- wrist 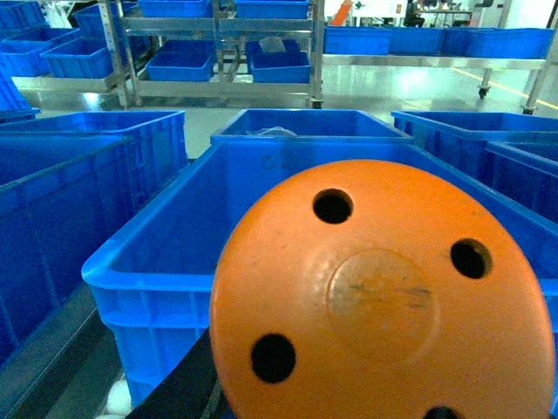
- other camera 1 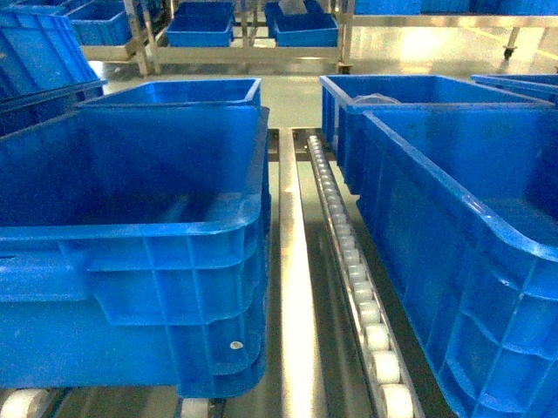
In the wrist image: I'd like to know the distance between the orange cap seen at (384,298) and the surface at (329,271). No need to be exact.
11 millimeters

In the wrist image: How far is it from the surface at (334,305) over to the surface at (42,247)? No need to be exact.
419 millimeters

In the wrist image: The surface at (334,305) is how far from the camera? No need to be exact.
68 millimeters

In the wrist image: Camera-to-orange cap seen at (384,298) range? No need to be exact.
67 millimeters

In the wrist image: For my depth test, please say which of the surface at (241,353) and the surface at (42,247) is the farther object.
The surface at (42,247)

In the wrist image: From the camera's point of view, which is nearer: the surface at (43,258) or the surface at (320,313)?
The surface at (320,313)

